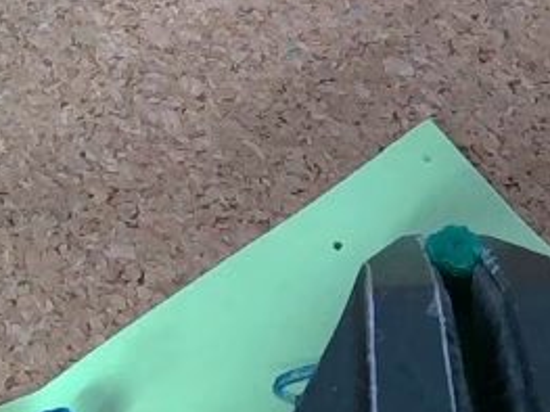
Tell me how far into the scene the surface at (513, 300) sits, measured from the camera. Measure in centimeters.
7.7 cm.
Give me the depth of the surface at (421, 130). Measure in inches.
4.6 in.
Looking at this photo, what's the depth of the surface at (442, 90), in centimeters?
12.1 cm.
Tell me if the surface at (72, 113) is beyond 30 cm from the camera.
No.
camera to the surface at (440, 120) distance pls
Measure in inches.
4.6 in.
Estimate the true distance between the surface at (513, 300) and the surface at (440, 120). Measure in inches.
1.8 in.
